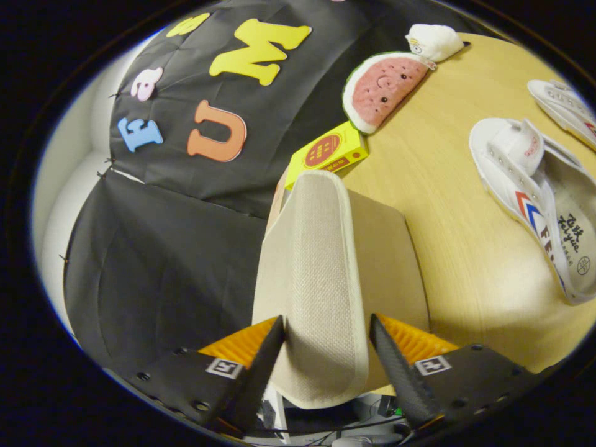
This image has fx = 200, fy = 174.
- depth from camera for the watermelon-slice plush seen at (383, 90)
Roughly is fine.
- 0.32 m
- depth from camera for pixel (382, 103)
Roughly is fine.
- 0.35 m
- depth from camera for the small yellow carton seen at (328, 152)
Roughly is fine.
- 0.50 m
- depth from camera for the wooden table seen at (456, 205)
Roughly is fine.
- 0.20 m
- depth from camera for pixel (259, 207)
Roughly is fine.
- 1.12 m
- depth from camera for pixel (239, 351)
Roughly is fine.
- 0.08 m
